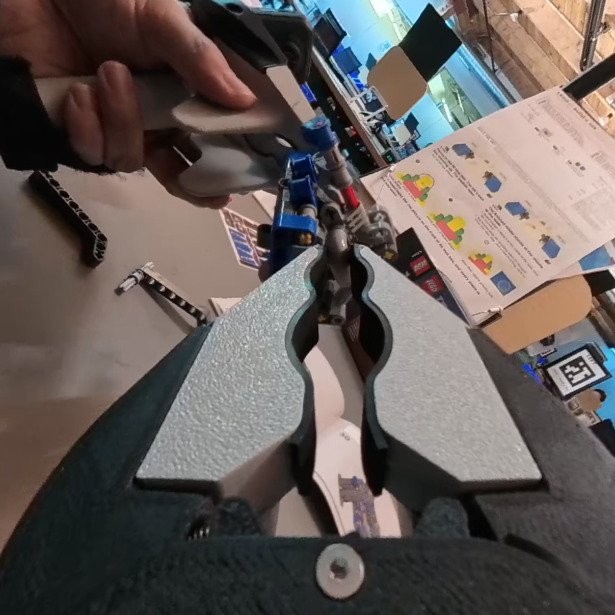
Input: Please determine how far apart the long black holed beam located at (67, 219) and the cardboard box located at (538, 312) are. Report lengths in cm. Answer in JSON.
Output: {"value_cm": 54.9}
Input: Pixel (239, 56) and the long black holed beam located at (67, 219): which one is nearer to the camera? Answer in JSON.
Output: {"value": "pixel (239, 56)"}
Input: depth of pixel (597, 216)
Report lengths in cm. Answer in JSON.
Output: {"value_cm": 58.4}
